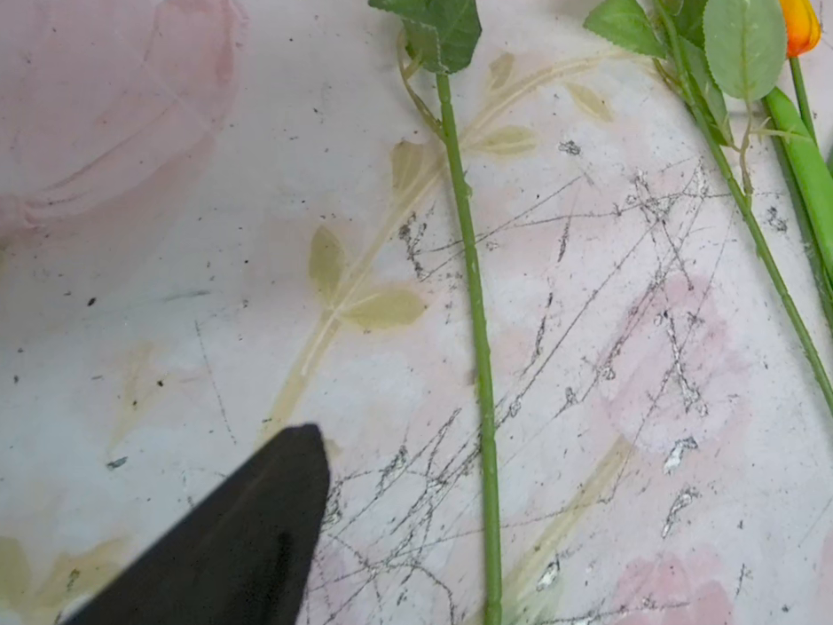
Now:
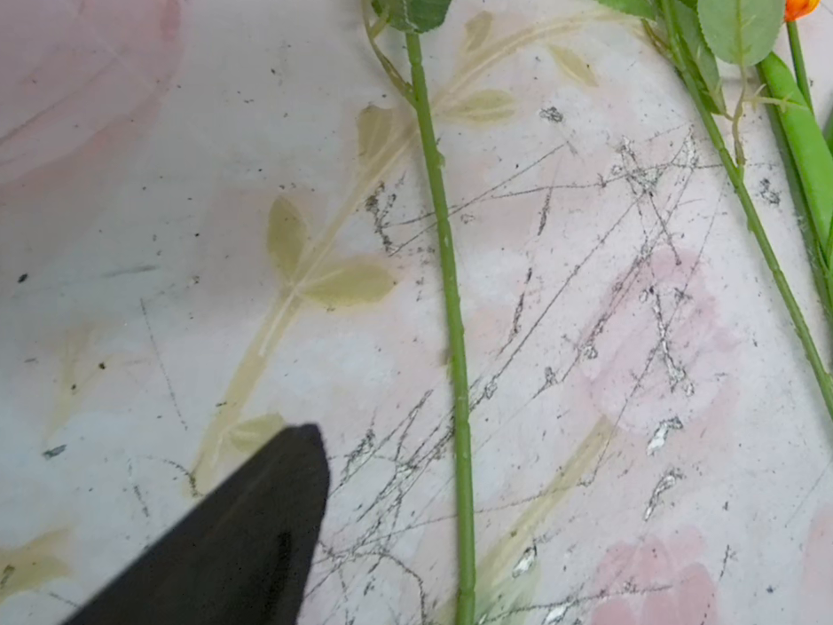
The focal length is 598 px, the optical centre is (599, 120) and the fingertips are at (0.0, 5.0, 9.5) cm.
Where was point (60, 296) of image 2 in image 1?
[124, 318]
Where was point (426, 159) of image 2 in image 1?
[454, 190]
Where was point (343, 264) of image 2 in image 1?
[378, 288]
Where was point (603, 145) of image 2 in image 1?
[618, 176]
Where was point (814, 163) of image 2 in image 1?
[819, 192]
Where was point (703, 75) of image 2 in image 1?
[711, 110]
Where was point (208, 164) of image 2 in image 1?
[256, 196]
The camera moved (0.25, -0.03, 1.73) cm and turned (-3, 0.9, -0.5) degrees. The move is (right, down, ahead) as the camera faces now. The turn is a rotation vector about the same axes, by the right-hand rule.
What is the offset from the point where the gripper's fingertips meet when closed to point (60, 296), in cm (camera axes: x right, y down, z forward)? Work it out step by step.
Match in image 1: (124, 318)
Lens distortion: small
With the camera's turn undone = (124, 318) rotated by (3, -0.9, 0.5) degrees = (115, 282)
Parallax in x = 115 − 60 = 55 px
Pixels from centre = 115 − 599 = -484 px
Depth = (focal length × move right − pixels from centre × move ahead) ÷ parallax = (598 × 0.25 − (-484) × 1.73) ÷ 55 = (149.5 − (-837.32)) ÷ 55 = 986.82 ÷ 55 = 17.9 cm
Right of the camera ≈ -16.1 cm
Down from the camera ≈ 4.9 cm
Offset = (right, down, depth) − fingertips = (-16.1, 4.9, 17.9) − (0.0, 5.0, 9.5) = (-16.1, -0.1, 8.4) cm
Would closing now pinch that exact spot? no
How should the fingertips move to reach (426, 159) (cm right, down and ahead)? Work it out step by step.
Match in image 1: (454, 190)
Lens distortion: small
With the camera's turn undone = (454, 190) rotated by (3, -0.9, 0.5) degrees = (444, 157)
Parallax in x = 444 − 426 = 18 px
Pixels from centre = 444 − 599 = -155 px
Depth = (focal length × move right − pixels from centre × move ahead) ÷ parallax = (598 × 0.25 − (-155) × 1.73) ÷ 18 = (149.5 − (-268.15)) ÷ 18 = 417.65 ÷ 18 = 23.2 cm
Right of the camera = (x − centre x) × depth ÷ focal length = (426 − 599) × 23.2 ÷ 598 = -6.7 cm
Down from the camera = (y − centre y) × depth ÷ focal length = (159 − 120) × 23.2 ÷ 598 = 1.5 cm
Offset = (right, down, depth) − fingertips = (-6.7, 1.5, 23.2) − (0.0, 5.0, 9.5) = (-6.7, -3.5, 13.7) cm
Would closing now pinch that exact spot? no
